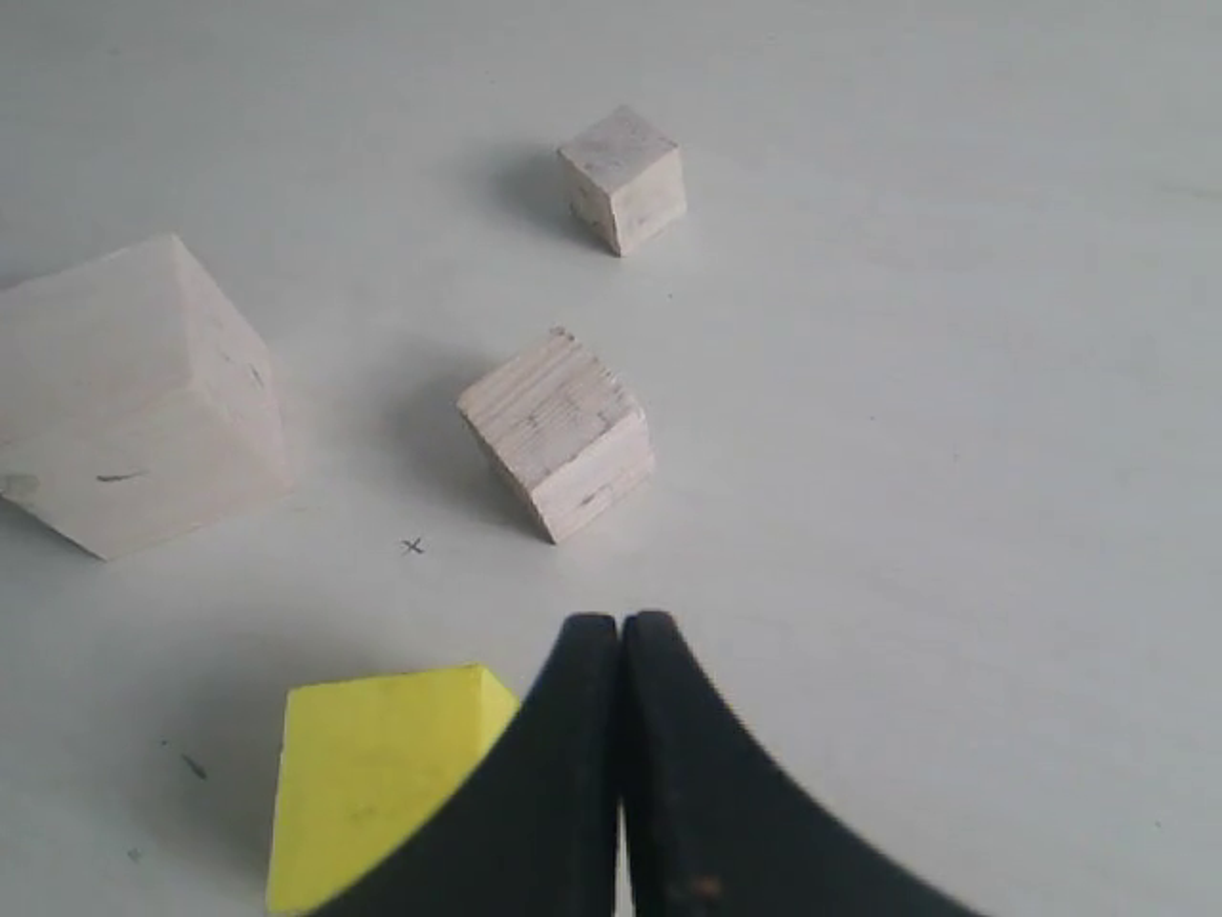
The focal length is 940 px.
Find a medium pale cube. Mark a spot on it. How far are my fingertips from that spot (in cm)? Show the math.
Where the fingertips would meet: pixel (619, 687), depth ≈ 12.0 cm
Medium pale cube: pixel (558, 432), depth ≈ 32.4 cm
Forward = object depth - fingertip depth = 32.4 - 12.0 = 20.4 cm
Right of the fingertips ≈ -1.9 cm
Down from the fingertips ≈ -3.0 cm
Total distance = sqrt(forward^2 + right^2 + down^2) = sqrt(20.4^2 + (-1.9)^2 + (-3.0)^2) = 20.7 cm
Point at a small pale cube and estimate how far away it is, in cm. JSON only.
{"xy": [623, 176], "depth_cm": 39.4}
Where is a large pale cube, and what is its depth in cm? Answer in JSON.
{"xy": [130, 394], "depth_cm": 32.6}
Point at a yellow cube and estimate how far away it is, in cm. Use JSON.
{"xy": [375, 780], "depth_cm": 26.5}
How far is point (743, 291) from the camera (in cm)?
40.4
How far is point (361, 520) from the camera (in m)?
0.379
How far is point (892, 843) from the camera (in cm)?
28.9
